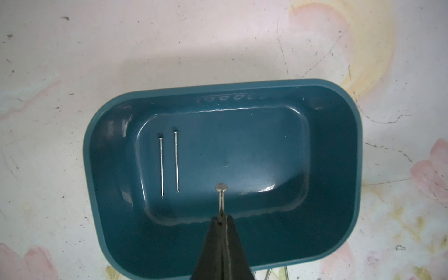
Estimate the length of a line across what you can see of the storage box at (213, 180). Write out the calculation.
True size ≈ 24.7 cm
Edges: (88, 191), (361, 169)
Size in the image = √((361 - 88)² + (191 - 169)²) = 274 px
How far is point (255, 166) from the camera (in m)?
0.206
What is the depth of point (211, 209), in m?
0.208
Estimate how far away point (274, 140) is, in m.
0.203
